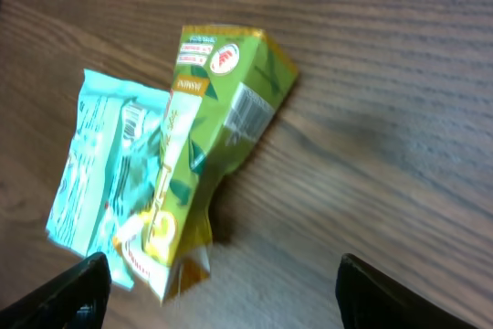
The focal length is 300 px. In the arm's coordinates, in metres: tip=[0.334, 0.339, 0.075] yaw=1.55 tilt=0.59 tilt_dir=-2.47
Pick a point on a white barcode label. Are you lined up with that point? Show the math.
White barcode label: pixel (252, 112)
Spot straight below the gripper: (279, 225)
Gap right in the image ≈ -0.003 m
Gap up in the image ≈ 0.059 m
Image right, in the arm's axes = (cos(yaw), sin(yaw)) = (cos(1.55), sin(1.55)) = (0.021, 1.000)
Image up, in the arm's axes = (-sin(yaw), cos(yaw)) = (-1.000, 0.021)
Move = gap right · image right + gap up · image up = -0.003 · (0.021, 1.000) + 0.059 · (-1.000, 0.021) = (-0.059, -0.002) m
Target = tip + move = (0.334, 0.339) + (-0.059, -0.002) = (0.275, 0.337) m
Distance to move = √((-0.059)² + (-0.002)²) = 0.059 m
Lined up (within 0.02 m)? 0.059 ≥ 0.02, so no
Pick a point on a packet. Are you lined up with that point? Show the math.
Packet: pixel (236, 73)
Spot straight below the gripper: (279, 225)
Gap right in the image ≈ -0.007 m
Gap up in the image ≈ 0.074 m
Image right, in the arm's axes = (cos(yaw), sin(yaw)) = (cos(1.55), sin(1.55)) = (0.021, 1.000)
Image up, in the arm's axes = (-sin(yaw), cos(yaw)) = (-1.000, 0.021)
Move = gap right · image right + gap up · image up = -0.007 · (0.021, 1.000) + 0.074 · (-1.000, 0.021) = (-0.074, -0.005) m
Target = tip + move = (0.334, 0.339) + (-0.074, -0.005) = (0.260, 0.334) m
Distance to move = √((-0.074)² + (-0.005)²) = 0.074 m
Lined up (within 0.02 m)? 0.074 ≥ 0.02, so no
